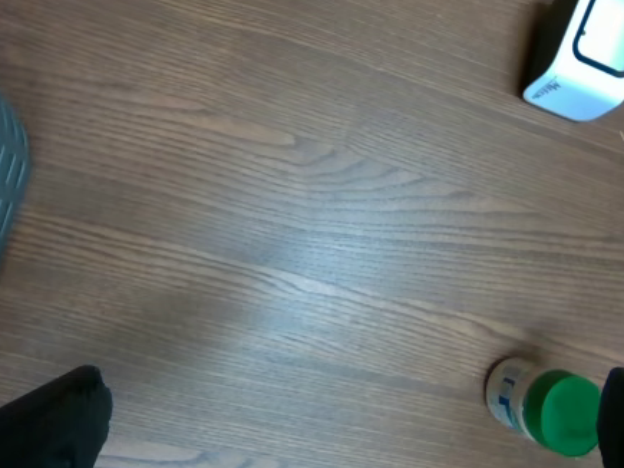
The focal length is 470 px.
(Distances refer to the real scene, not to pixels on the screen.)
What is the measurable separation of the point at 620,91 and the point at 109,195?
477 millimetres

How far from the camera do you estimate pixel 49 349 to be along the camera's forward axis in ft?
1.245

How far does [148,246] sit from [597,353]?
0.460 meters

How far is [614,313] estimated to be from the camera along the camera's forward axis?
482 mm

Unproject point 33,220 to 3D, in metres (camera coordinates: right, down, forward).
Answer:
(-0.223, -0.011, 0.384)

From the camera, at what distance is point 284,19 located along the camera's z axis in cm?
43.6

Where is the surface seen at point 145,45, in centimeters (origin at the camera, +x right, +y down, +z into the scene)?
(-14.4, -16.5, 41.1)

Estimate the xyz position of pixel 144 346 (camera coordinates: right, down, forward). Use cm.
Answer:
(-13.8, 9.3, 39.2)

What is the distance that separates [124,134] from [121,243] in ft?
0.304

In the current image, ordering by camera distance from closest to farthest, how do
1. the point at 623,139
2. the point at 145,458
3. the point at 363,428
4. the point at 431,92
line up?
1. the point at 145,458
2. the point at 363,428
3. the point at 431,92
4. the point at 623,139

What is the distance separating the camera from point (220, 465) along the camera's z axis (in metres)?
0.397

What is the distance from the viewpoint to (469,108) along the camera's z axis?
466mm

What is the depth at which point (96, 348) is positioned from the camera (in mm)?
386

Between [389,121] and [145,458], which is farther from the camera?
[389,121]

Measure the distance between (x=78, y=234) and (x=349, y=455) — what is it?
30.1 cm

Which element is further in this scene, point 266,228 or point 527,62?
point 527,62

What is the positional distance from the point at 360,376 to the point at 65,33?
1.286 ft

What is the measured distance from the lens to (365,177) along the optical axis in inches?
17.30

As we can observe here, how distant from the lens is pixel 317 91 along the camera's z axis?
0.437 metres

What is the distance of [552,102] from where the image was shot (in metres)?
0.466

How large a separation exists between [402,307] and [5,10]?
42.5 cm

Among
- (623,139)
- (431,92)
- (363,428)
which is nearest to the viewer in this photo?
(363,428)

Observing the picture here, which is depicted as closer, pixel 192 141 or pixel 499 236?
pixel 192 141
